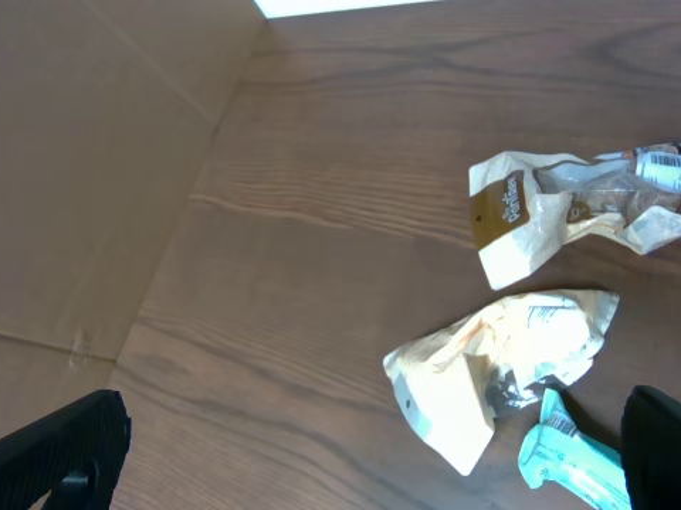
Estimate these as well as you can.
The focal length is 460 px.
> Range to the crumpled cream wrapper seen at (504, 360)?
40.5 centimeters
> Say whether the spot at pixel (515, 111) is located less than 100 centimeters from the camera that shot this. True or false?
true
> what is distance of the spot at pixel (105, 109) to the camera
58.2 centimeters
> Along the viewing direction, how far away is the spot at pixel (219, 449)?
52.6 centimeters
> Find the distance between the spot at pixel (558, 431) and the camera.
35.4 centimeters
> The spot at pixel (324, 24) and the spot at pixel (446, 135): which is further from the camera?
the spot at pixel (324, 24)
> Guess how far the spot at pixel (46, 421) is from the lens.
7.4 centimeters
